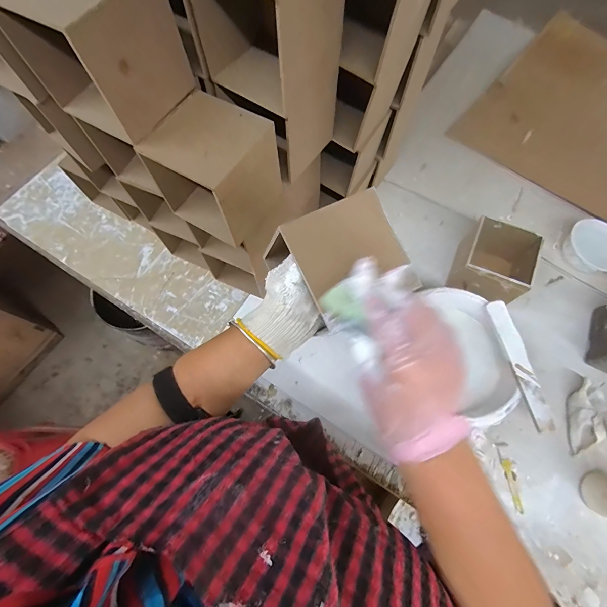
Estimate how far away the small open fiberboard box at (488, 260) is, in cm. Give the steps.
Edge pixels: (457, 248), (534, 275)
True size ≈ 15.3 cm
Apparent size = √((534 - 457)² + (275 - 248)²) = 82 px
Focal length ≈ 330 px
Distance from the camera = focal length · true size / apparent size = 330 · 15.3 / 82 = 61.6 cm
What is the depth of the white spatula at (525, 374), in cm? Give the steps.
Edge pixels: (493, 301), (549, 430)
True size ≈ 21.8 cm
Apparent size = √((549 - 493)² + (430 - 301)²) = 141 px
Distance from the camera = focal length · true size / apparent size = 330 · 21.8 / 141 = 51.0 cm
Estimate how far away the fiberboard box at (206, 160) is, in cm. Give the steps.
Edge pixels: (164, 119), (274, 204)
True size ≈ 17.2 cm
Apparent size = √((274 - 164)² + (204 - 119)²) = 139 px
Distance from the camera = focal length · true size / apparent size = 330 · 17.2 / 139 = 40.8 cm
